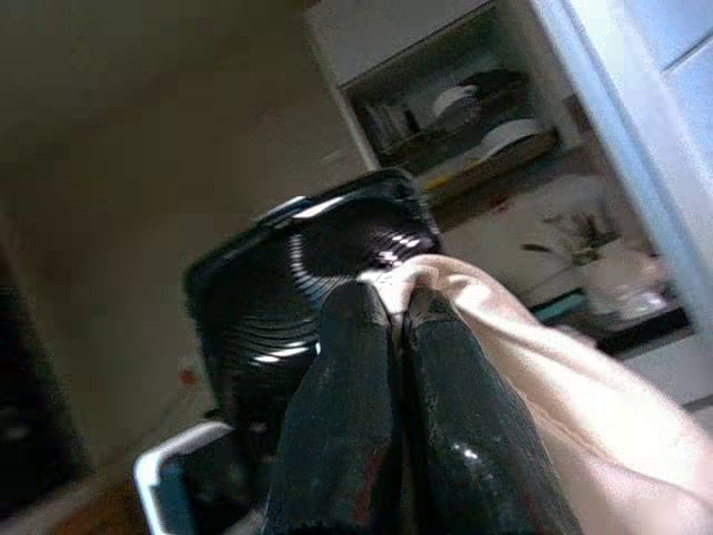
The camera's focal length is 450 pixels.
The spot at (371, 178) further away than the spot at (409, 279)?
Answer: yes
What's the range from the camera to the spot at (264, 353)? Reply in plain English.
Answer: 88.5 cm.
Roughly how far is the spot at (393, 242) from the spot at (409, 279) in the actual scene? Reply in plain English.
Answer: Straight line: 72.4 cm.
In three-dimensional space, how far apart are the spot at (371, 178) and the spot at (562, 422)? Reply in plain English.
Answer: Close to 79.1 cm.
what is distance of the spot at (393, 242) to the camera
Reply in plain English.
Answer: Its depth is about 81.5 cm.
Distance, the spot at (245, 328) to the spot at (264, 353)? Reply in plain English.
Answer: It's about 6.9 cm.
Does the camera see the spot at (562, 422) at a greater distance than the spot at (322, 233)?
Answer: no
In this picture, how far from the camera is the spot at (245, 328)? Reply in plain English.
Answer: The depth is 91.0 cm.
